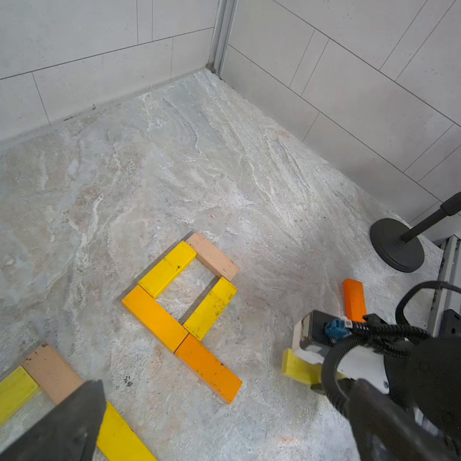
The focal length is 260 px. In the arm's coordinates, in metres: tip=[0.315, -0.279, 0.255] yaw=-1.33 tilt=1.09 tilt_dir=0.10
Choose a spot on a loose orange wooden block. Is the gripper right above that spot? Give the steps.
Loose orange wooden block: pixel (354, 299)
Where the gripper would land: (172, 415)
Offset right in the image ≈ 0.277 m
Offset up in the image ≈ 0.151 m
Image right, in the arm's axes = (cos(yaw), sin(yaw)) = (cos(-1.33), sin(-1.33)) = (0.238, -0.971)
Image up, in the arm's axes = (-sin(yaw), cos(yaw)) = (0.971, 0.238)
Move = offset right · image right + offset up · image up = 0.277 · (0.238, -0.971) + 0.151 · (0.971, 0.238) = (0.213, -0.233) m
Target = tip + move = (0.315, -0.279) + (0.213, -0.233) = (0.528, -0.512) m
Distance to move = √(0.213² + (-0.233)²) = 0.316 m
Lined up (within 0.02 m)? 0.316 ≥ 0.02, so no
